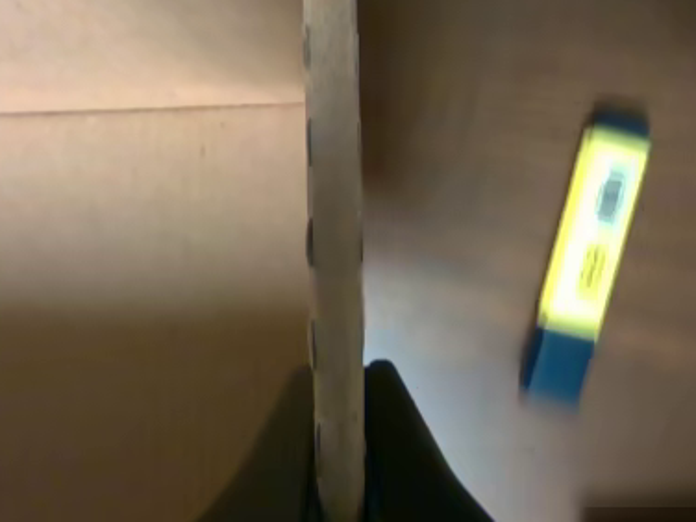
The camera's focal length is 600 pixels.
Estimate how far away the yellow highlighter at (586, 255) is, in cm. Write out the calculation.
Actual size ≈ 2.5 cm
Opposite edges: (554, 247), (617, 264)
Apparent size = √((617 − 554)² + (264 − 247)²) = 65 px
Depth = focal length × actual size ÷ apparent size = 600 × 2.5 ÷ 65 = 23.1 cm
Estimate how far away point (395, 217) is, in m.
0.252
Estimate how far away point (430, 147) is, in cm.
24.8
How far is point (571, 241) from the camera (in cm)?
23.4
